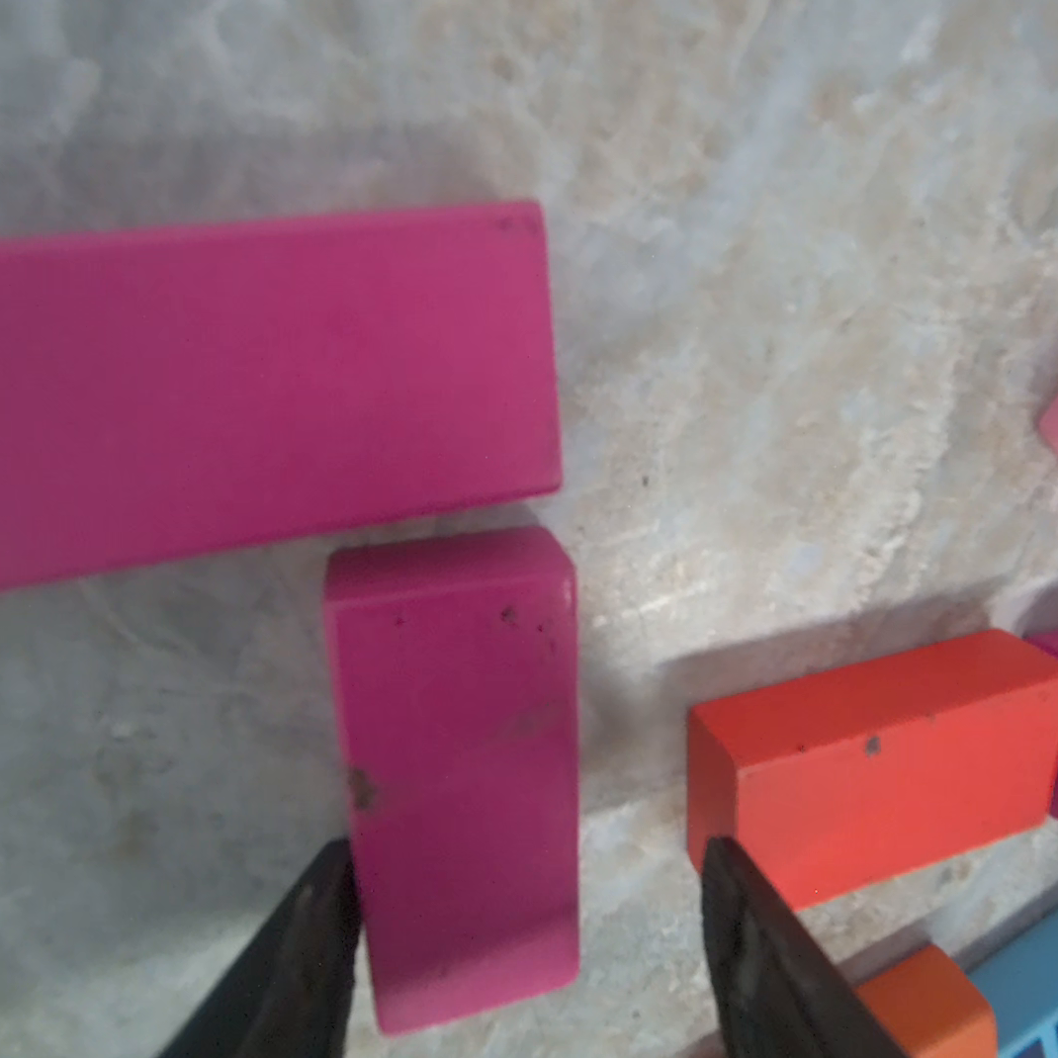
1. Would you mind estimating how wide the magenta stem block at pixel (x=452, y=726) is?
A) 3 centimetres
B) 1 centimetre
A
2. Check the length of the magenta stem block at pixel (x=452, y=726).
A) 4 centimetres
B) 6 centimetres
B
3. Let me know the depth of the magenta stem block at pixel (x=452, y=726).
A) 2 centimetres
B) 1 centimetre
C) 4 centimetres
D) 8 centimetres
D
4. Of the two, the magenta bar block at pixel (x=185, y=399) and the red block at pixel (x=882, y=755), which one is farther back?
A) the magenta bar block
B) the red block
B
